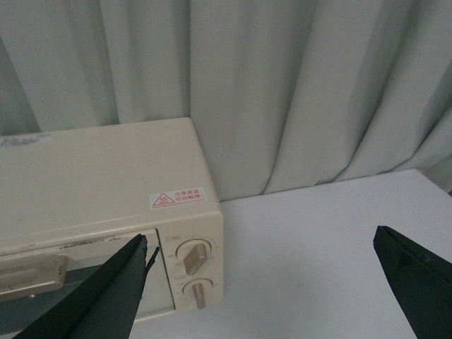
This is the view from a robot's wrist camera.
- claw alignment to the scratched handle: 16.5cm to the left; 12.0cm down
